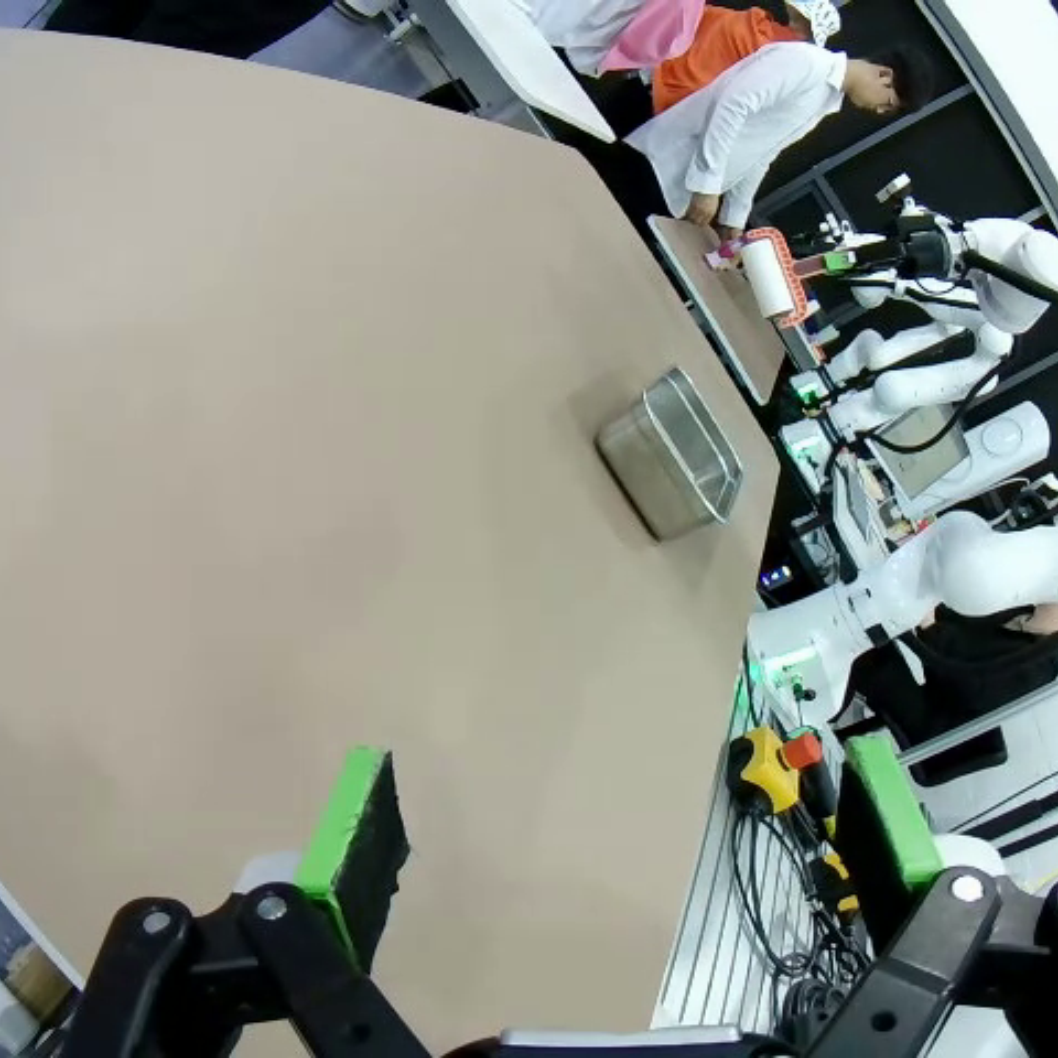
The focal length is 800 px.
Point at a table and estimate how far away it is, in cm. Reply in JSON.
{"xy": [239, 444], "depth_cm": 31.0}
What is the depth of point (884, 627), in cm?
108.4
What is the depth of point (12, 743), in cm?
17.6
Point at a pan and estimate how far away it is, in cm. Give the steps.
Pixel: (671, 452)
Endpoints: (635, 401), (710, 523)
Apparent size = √((710 − 635)² + (523 − 401)²) = 143 px
Physical size ≈ 11.1 cm
Depth = focal length × physical size / apparent size = 800 × 11.1 / 143 = 62.1 cm
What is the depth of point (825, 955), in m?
0.87
